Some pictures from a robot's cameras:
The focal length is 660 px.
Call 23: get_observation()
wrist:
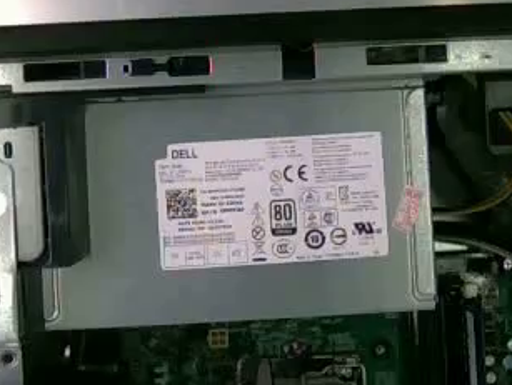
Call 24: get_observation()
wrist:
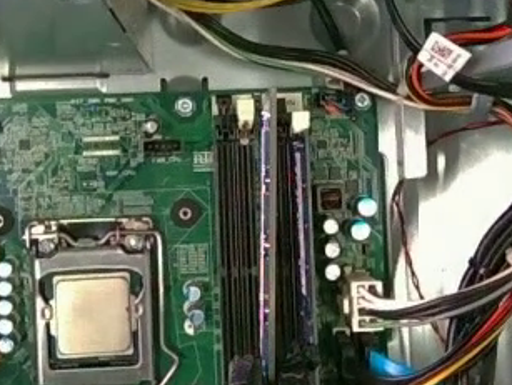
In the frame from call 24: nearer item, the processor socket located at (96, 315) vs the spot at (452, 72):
spot at (452, 72)
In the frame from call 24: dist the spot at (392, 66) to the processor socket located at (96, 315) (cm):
16.0
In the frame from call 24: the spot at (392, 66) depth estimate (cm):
28.3
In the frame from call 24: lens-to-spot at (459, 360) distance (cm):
22.9
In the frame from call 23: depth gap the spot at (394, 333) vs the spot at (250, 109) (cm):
15.5
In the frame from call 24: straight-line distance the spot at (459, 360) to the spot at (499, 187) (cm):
9.7
